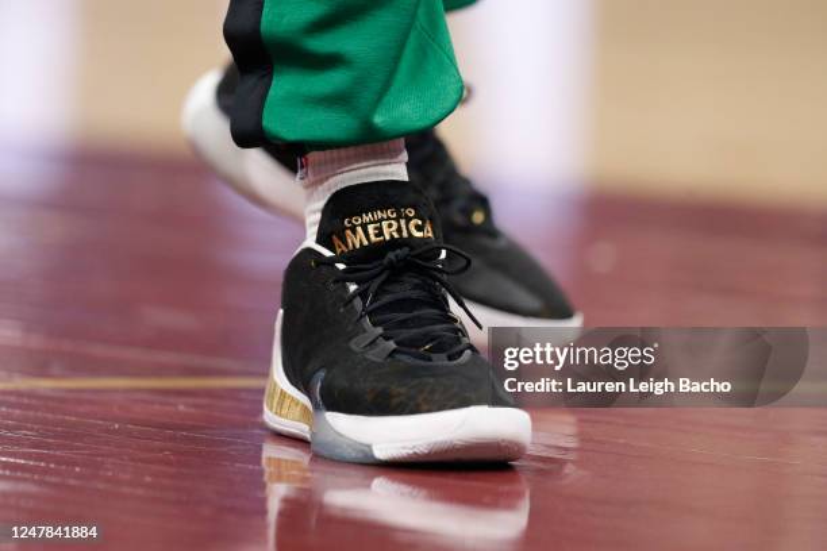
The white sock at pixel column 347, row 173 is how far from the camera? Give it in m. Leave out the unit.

1.46

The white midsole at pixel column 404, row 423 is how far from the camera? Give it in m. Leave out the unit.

1.36

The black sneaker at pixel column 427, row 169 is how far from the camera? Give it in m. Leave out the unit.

1.82

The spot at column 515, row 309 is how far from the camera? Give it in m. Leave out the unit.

1.81

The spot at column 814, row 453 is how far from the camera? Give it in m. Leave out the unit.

1.48

